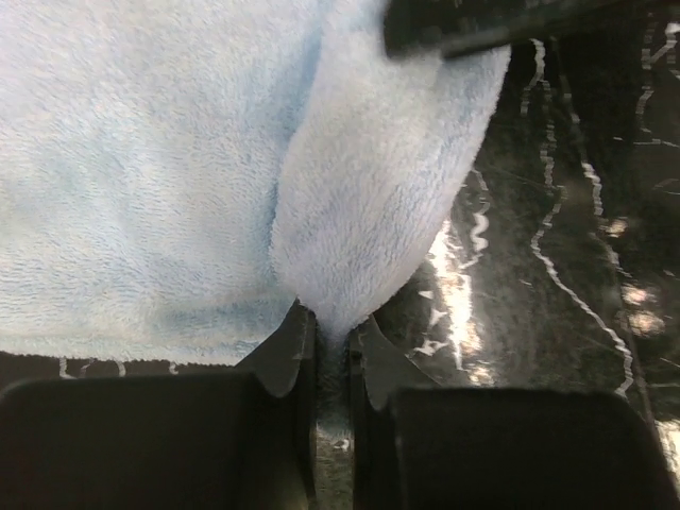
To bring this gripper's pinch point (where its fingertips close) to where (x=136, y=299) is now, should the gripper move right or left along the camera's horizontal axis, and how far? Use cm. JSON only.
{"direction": "left", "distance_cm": 6.7}

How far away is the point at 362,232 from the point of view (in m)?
0.12

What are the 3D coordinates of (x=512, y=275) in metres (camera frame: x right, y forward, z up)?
(0.063, 0.152, -0.006)

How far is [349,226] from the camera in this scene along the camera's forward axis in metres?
0.12

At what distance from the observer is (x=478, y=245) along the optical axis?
151 mm

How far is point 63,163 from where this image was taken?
133mm

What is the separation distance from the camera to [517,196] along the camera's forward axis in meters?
0.15

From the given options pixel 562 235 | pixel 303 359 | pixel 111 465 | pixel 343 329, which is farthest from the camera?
pixel 562 235

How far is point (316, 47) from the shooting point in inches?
4.83

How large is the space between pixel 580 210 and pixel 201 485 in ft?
0.50

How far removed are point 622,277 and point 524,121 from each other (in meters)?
0.07

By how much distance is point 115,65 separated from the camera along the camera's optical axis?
0.13m

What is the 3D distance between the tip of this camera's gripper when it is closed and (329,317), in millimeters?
29

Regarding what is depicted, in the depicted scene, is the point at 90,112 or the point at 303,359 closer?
the point at 303,359

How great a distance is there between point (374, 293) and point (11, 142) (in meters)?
0.12

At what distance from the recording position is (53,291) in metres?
0.14

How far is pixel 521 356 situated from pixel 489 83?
9.9cm

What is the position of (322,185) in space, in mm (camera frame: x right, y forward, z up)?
(-6, 121, 21)

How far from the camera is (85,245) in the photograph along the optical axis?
0.14 metres

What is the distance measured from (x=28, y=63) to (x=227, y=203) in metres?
0.08

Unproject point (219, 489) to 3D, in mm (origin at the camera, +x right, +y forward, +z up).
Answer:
(-12, 42, -23)

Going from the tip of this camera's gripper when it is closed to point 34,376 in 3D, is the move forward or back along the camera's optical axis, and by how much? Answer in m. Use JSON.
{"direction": "forward", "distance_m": 0.019}

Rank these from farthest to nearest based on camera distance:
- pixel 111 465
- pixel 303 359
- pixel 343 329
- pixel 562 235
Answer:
pixel 562 235 → pixel 343 329 → pixel 303 359 → pixel 111 465

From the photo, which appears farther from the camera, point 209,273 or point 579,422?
point 209,273

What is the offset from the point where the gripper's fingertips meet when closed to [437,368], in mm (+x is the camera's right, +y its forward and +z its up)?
(39, 10, -23)

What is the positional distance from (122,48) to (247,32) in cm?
4.0

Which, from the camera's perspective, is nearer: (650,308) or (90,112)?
(90,112)
